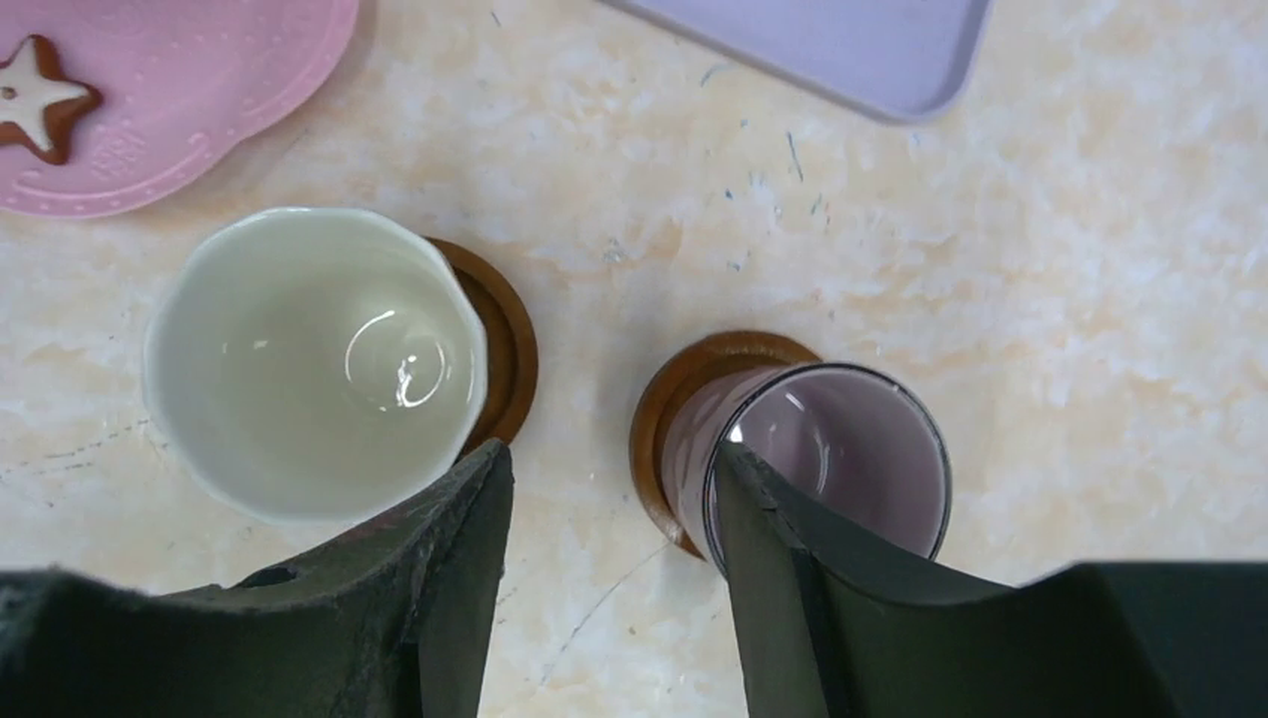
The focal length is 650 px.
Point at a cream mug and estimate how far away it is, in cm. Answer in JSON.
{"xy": [253, 343], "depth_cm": 18.2}
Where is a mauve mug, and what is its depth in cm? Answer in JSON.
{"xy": [830, 419], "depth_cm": 28.0}
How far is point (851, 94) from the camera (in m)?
0.309
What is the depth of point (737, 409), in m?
0.210
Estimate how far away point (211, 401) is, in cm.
16.8
